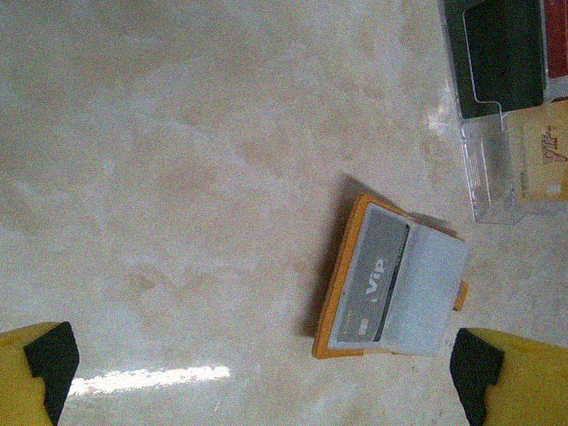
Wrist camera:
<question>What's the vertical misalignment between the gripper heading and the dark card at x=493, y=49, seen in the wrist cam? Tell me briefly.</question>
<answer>Just 5.1cm up.</answer>
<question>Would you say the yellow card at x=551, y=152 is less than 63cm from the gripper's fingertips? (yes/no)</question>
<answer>yes</answer>
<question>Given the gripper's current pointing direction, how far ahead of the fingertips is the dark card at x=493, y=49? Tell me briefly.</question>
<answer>Roughly 23.1cm.</answer>
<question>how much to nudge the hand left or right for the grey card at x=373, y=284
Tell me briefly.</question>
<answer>Probably 7.3cm to the right.</answer>
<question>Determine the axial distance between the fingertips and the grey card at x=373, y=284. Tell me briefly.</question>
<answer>That'd be 13.7cm.</answer>
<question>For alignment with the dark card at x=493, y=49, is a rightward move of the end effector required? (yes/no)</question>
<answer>yes</answer>
